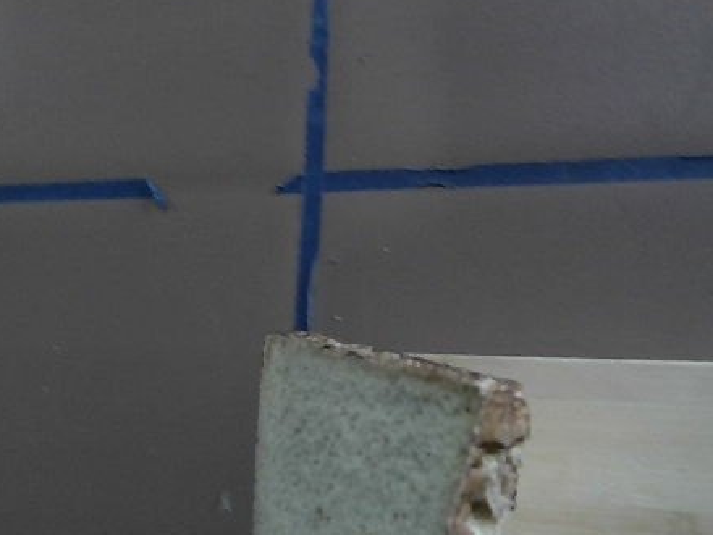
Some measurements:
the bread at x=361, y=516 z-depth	0.181 meters.
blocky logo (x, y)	Not in the image.
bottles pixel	Not in the image.
